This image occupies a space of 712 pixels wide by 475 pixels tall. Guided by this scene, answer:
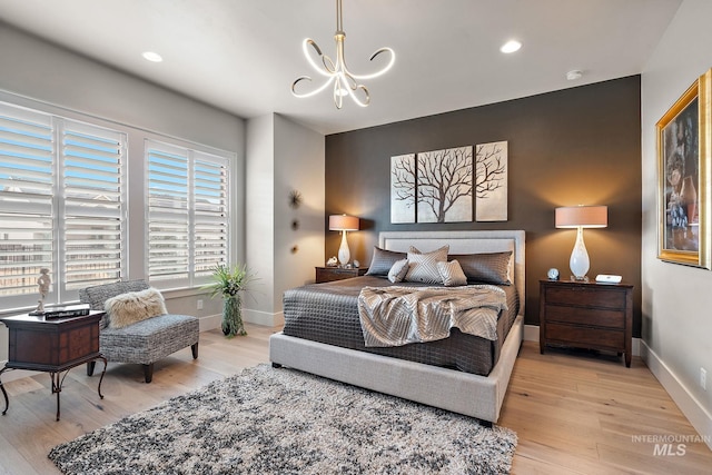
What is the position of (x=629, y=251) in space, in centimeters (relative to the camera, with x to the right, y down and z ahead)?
(279, 15, 340)

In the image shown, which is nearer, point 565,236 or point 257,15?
point 257,15

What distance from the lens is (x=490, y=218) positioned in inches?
162

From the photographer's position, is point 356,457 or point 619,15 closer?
point 356,457

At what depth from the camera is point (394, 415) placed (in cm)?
216

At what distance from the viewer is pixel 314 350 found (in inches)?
106

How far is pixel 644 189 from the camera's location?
3277mm

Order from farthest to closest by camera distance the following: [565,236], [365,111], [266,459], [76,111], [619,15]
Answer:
1. [365,111]
2. [565,236]
3. [76,111]
4. [619,15]
5. [266,459]

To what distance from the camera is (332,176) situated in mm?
5383

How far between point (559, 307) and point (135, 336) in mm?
3831

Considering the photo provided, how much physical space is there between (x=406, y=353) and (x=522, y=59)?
9.21ft

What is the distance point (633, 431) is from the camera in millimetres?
2023

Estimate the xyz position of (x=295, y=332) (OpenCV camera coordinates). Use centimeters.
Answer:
(-52, 81, 286)

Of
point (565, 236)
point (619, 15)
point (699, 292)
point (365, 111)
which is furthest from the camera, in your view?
point (365, 111)

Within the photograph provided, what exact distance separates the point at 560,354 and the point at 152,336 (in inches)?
149

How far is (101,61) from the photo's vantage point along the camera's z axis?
3.20 m

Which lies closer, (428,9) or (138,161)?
(428,9)

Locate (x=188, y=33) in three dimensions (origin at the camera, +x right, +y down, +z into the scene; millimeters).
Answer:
(-1372, -1669, 2730)

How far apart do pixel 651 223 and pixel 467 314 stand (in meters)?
2.26

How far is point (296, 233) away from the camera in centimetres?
488

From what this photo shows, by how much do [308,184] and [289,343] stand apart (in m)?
2.85

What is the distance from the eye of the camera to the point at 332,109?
439 centimetres

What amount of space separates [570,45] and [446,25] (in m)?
1.14
